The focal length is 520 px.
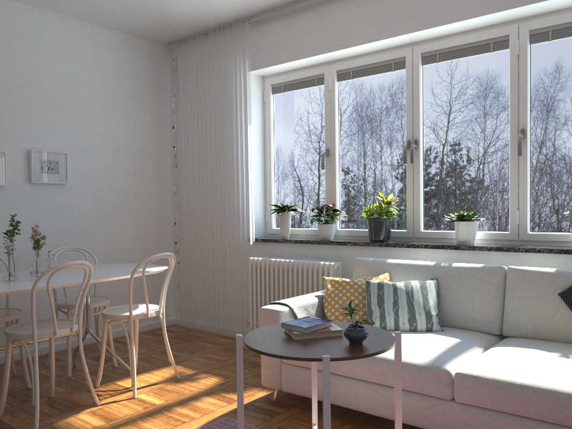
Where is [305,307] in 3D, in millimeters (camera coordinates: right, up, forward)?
(120, -587, 3263)

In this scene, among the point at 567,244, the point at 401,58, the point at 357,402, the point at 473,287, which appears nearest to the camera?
the point at 357,402

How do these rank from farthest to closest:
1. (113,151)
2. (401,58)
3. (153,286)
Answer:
1. (153,286)
2. (113,151)
3. (401,58)

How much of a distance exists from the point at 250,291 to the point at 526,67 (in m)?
2.71

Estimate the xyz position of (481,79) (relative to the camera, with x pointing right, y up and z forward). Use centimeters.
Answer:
(138, 95, 370)

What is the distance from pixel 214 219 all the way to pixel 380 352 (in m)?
3.25

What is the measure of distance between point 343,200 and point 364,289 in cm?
124

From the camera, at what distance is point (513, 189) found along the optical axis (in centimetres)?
354

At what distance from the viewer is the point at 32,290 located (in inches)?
112

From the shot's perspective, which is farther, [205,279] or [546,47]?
[205,279]

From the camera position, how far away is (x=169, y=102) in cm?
544

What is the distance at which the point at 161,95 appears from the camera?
17.6 feet

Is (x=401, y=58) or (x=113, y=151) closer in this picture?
(x=401, y=58)

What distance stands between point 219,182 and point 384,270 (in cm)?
202

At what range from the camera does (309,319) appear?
7.31 ft

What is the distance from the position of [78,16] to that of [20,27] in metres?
0.52

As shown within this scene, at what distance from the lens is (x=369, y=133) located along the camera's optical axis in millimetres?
4275

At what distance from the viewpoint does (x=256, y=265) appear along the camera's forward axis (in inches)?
176

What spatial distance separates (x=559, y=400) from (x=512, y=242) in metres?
1.58

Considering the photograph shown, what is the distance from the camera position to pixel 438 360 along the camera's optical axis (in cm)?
256

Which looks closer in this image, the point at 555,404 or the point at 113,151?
the point at 555,404

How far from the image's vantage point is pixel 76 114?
4636 millimetres

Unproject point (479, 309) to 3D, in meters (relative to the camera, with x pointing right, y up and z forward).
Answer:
(1.14, -0.56, 3.07)
